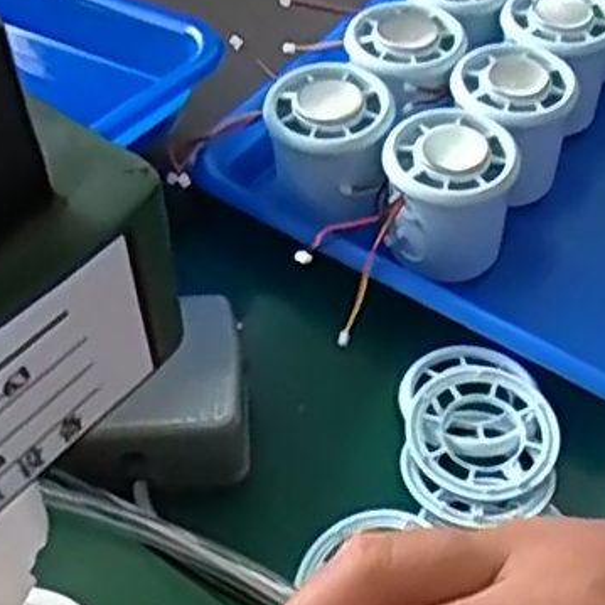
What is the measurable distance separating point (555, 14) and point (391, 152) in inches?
5.01

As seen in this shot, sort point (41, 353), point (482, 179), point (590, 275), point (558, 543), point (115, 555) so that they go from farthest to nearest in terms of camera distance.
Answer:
point (590, 275) > point (482, 179) > point (115, 555) > point (558, 543) > point (41, 353)

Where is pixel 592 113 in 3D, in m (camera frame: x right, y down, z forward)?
(0.151, -0.099, 0.526)

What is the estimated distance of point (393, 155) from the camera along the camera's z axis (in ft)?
1.400

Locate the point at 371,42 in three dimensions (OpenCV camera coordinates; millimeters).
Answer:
(32, -120, 475)

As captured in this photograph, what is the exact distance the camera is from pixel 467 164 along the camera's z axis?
1.384ft

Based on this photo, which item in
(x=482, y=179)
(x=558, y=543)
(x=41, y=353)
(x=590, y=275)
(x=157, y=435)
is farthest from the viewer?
(x=590, y=275)

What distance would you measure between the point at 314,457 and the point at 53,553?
111mm

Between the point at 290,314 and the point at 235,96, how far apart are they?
20.0 cm

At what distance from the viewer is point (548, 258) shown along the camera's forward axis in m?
0.474

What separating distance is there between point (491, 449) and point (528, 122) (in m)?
0.148

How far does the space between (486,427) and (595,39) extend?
0.202 m

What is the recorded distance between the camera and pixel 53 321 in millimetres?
136

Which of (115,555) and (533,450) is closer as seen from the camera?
(115,555)

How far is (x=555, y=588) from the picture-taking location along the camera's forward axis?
0.217 m

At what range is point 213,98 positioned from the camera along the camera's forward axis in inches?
24.37

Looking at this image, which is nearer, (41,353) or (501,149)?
(41,353)

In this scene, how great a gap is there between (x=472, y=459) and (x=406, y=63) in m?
0.191

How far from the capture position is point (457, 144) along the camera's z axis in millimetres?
427

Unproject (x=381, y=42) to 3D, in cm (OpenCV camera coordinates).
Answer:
(3.7, -12.0, 47.5)

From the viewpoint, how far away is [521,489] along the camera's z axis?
1.206 feet

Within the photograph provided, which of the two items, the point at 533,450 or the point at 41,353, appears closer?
the point at 41,353

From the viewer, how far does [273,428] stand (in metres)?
0.409
